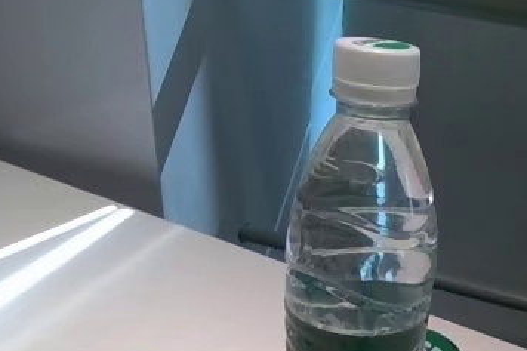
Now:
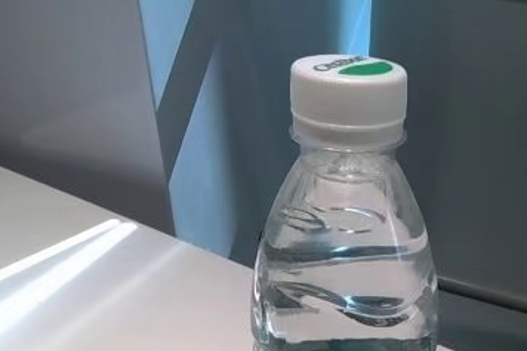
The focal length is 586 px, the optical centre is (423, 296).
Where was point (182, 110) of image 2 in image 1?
[175, 108]
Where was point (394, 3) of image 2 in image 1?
[367, 19]
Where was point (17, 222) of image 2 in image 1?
[18, 207]
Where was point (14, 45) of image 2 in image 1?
[14, 43]
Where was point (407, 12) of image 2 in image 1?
[379, 28]
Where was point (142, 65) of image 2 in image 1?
[142, 65]
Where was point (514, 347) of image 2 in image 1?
hidden
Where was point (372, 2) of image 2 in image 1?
[346, 17]
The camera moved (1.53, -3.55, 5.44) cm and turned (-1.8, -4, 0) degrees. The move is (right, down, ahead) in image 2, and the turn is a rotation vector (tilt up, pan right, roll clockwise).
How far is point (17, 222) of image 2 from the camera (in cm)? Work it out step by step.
Same point in image 1: (18, 207)
Lens distortion: too large to triangulate
Depth ≈ 49.5 cm
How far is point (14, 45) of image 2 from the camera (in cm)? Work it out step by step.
Same point in image 1: (14, 43)
Lens distortion: too large to triangulate
Depth ≈ 53.6 cm
